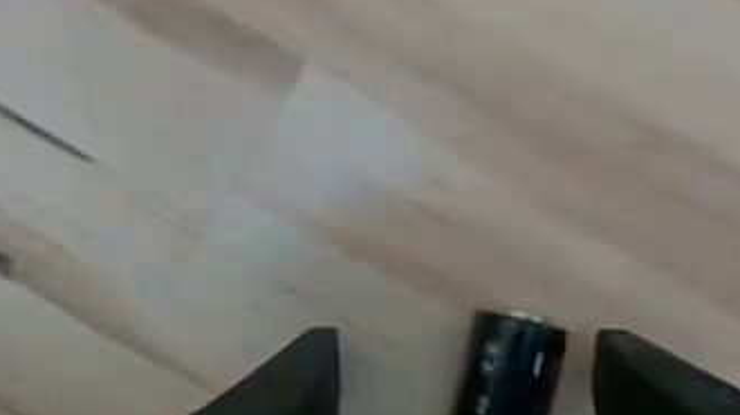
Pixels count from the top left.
Prompt: What depth would a depth sensor at the camera report for the dark battery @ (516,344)? Roughly is fine.
Response: 10 cm

